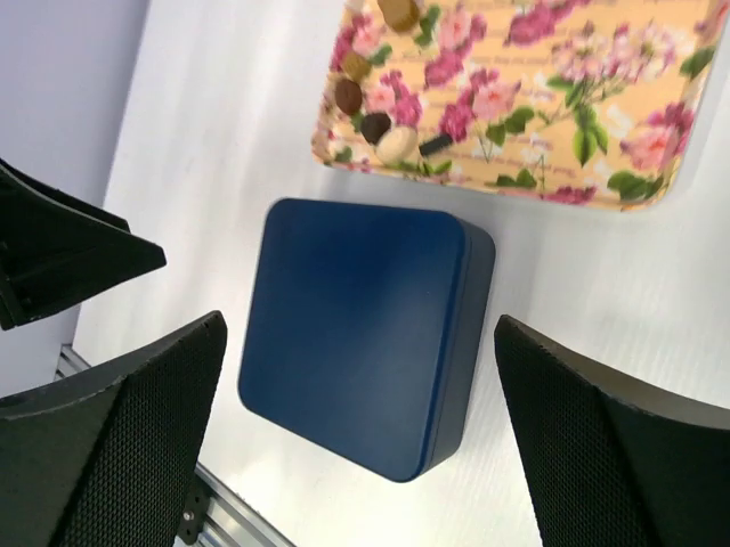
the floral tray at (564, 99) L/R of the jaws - Right
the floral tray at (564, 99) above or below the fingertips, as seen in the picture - Above
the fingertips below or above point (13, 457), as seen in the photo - Above
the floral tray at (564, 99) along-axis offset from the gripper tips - 0.210 m
